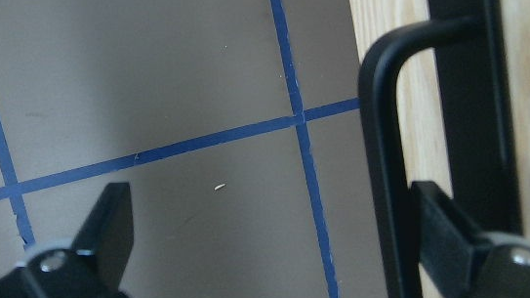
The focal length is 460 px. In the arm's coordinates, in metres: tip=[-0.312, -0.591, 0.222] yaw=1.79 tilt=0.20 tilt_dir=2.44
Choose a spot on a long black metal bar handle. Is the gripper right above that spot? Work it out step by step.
Long black metal bar handle: at (387, 56)
Going straight down, the gripper lands at: (213, 108)
Offset right in the image ≈ 0.031 m
Offset up in the image ≈ 0.048 m
Image right, in the arm's axes = (cos(yaw), sin(yaw)) = (cos(1.79), sin(1.79)) = (-0.217, 0.976)
Image up, in the arm's axes = (-sin(yaw), cos(yaw)) = (-0.976, -0.217)
Move = offset right × image right + offset up × image up = 0.031 × (-0.217, 0.976) + 0.048 × (-0.976, -0.217) = (-0.054, 0.020) m
Target = tip + move = (-0.312, -0.591) + (-0.054, 0.020) = (-0.366, -0.571) m
Length of the move = √((-0.054)² + 0.020²) = 0.058 m
Lined up (within 0.02 m)? 0.058 ≥ 0.02, so no
